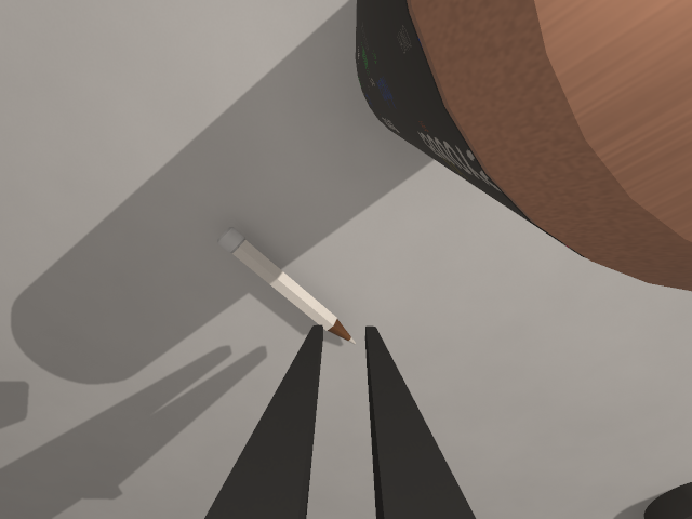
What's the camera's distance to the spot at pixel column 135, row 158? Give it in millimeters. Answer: Close to 136 millimeters.
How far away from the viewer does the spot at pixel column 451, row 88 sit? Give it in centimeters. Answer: 2 centimeters or so.
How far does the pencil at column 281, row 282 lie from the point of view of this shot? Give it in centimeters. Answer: 15 centimeters, roughly.
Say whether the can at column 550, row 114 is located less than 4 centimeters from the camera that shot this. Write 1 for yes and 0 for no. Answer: 1
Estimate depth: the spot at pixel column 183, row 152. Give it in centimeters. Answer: Estimated at 13 centimeters.
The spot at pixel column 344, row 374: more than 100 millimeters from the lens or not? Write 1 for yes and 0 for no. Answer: 1
